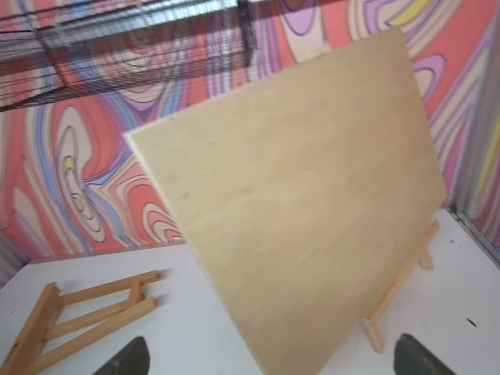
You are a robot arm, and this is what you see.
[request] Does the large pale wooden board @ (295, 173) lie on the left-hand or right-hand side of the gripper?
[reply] right
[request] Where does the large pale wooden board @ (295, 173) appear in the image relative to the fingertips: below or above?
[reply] above
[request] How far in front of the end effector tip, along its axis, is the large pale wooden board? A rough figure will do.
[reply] 20 cm
